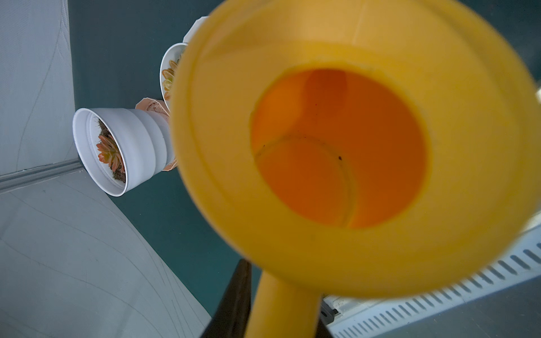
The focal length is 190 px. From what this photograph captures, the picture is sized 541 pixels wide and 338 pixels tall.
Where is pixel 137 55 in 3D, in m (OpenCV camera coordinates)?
(-0.249, -0.195, 0.359)

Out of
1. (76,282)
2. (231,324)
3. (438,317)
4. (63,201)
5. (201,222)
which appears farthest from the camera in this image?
(63,201)

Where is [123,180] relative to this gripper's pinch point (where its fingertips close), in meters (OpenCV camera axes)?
(-0.253, -0.024, 0.236)

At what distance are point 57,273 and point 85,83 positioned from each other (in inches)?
17.94

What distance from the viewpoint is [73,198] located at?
0.61m

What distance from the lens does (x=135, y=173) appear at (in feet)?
0.91

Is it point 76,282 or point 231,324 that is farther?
point 76,282

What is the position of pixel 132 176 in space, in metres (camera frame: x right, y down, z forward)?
(-0.196, 0.017, 0.275)

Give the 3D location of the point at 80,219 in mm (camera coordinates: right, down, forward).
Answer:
(-571, 159, 575)

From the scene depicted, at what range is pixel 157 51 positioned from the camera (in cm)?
33.1

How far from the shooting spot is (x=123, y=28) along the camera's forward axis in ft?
1.16

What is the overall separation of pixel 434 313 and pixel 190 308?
0.58 meters

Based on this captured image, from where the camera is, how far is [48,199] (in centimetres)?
57.3

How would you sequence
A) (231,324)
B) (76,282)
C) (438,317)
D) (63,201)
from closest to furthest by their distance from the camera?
(231,324), (438,317), (76,282), (63,201)

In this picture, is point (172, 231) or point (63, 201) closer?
point (172, 231)

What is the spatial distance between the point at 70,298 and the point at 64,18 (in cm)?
61.6

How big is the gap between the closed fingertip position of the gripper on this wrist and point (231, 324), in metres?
0.04

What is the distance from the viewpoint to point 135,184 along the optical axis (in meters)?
0.29

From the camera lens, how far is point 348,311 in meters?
0.30

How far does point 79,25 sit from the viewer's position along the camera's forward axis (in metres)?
0.42

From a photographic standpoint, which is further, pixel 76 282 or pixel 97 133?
pixel 76 282

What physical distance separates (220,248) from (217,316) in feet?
1.25

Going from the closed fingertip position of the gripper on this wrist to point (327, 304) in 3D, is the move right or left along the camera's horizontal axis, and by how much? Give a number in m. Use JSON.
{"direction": "right", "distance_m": 0.098}

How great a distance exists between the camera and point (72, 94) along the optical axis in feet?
1.73

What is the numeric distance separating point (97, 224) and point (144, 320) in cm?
30.9

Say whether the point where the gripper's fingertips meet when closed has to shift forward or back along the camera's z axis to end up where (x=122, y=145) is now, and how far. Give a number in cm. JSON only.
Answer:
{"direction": "forward", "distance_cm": 16.1}

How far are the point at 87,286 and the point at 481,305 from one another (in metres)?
0.77
